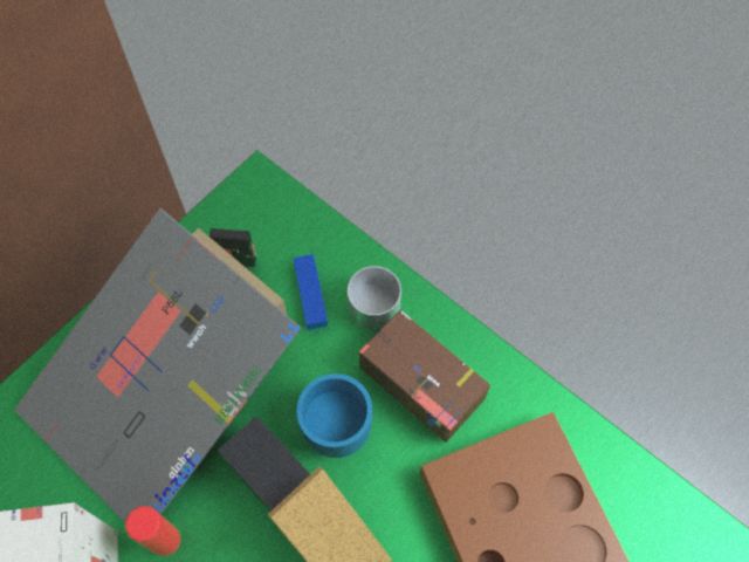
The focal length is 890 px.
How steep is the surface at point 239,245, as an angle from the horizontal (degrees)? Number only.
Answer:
89
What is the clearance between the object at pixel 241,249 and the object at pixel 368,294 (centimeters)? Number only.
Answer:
9.6
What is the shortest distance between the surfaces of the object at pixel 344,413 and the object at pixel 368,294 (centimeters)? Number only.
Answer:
6.1
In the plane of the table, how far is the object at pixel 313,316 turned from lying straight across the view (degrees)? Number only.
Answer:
78
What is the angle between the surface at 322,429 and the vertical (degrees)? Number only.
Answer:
90
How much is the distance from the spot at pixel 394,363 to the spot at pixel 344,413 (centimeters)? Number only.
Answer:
6.5
